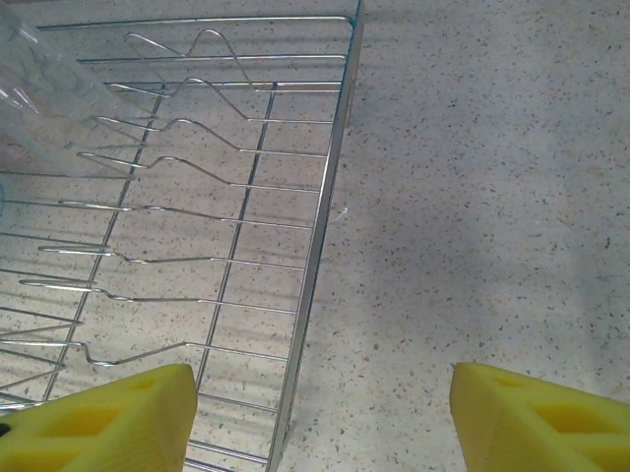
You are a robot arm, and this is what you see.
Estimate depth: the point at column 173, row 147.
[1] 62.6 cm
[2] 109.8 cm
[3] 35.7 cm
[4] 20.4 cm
3
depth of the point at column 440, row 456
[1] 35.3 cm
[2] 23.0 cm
2
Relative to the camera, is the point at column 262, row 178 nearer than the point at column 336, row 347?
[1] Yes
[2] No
2
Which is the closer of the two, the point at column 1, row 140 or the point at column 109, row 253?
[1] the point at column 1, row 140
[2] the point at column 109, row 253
2
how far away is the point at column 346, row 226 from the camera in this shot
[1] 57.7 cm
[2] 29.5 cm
2
